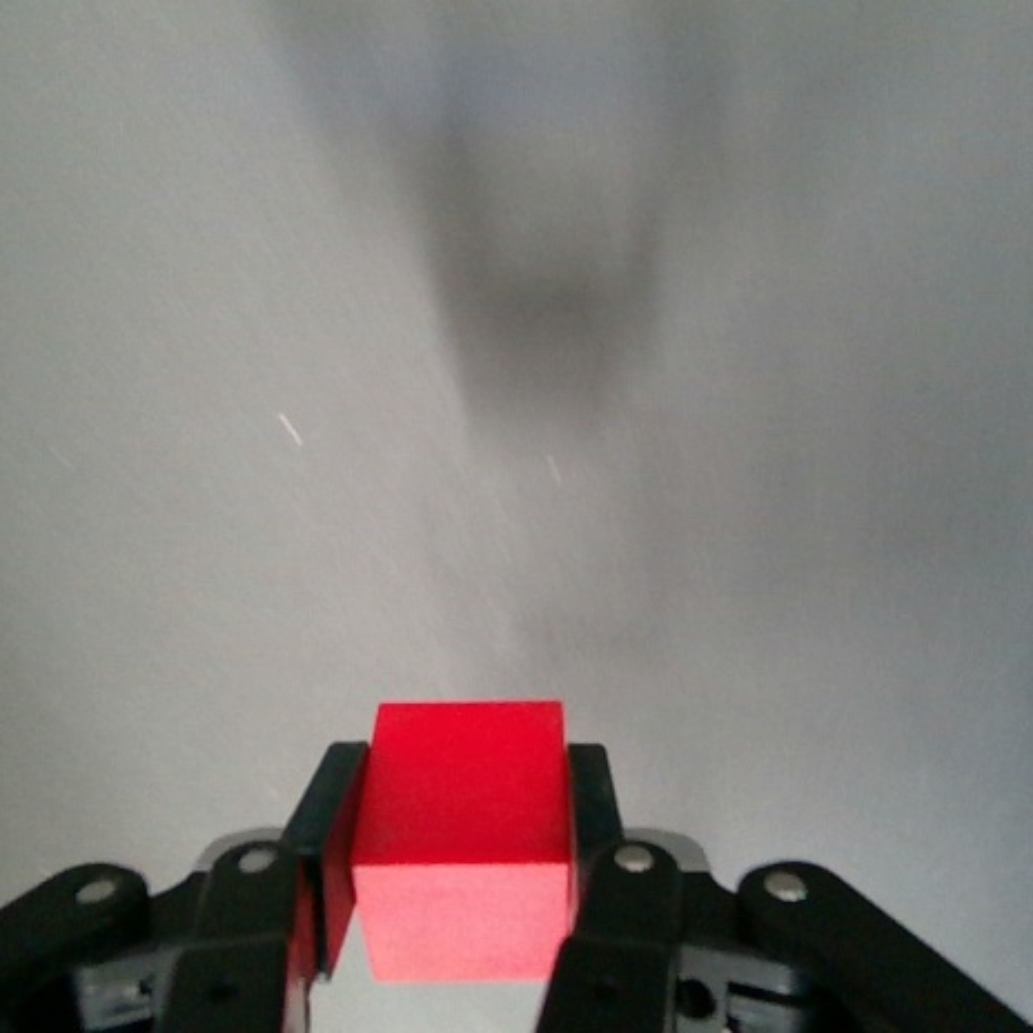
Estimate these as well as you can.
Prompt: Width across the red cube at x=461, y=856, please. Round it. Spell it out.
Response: three centimetres

